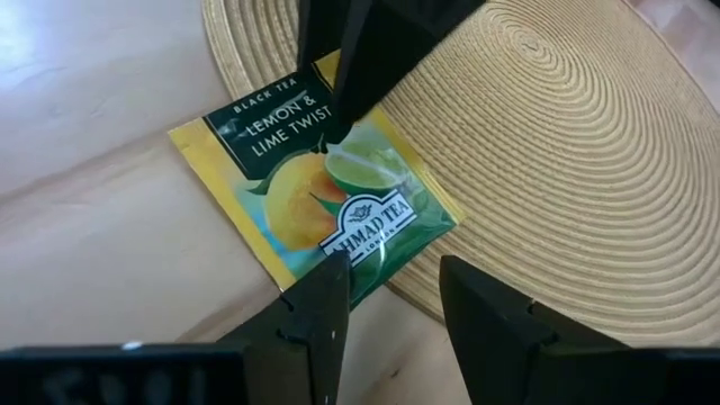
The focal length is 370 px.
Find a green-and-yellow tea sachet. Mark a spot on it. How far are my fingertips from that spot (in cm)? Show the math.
Where the fingertips would meet: pixel (397, 269), depth ≈ 11.0 cm
Green-and-yellow tea sachet: pixel (323, 187), depth ≈ 10.6 cm
Ahead = object depth - fingertip depth = 10.6 - 11.0 = -0.4 cm
Right of the fingertips ≈ -2.2 cm
Down from the fingertips ≈ -2.4 cm
Distance = sqrt(ahead^2 + right^2 + down^2) = sqrt((-0.4)^2 + (-2.2)^2 + (-2.4)^2) = 3.3 cm
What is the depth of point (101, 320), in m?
0.08
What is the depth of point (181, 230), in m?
0.09
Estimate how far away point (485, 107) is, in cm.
14.7
